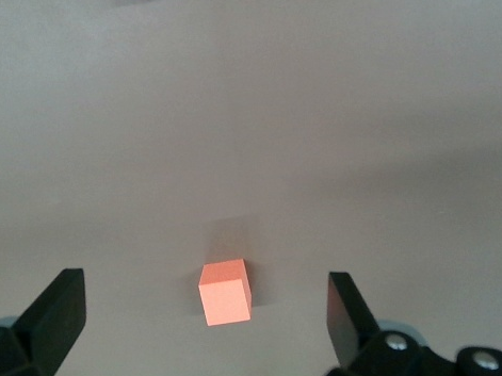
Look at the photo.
1. Do you know how wide the cube at pixel [224, 282] is?
0.069 m.
2. distance from camera to the cube at pixel [224, 282]?
0.560 m.
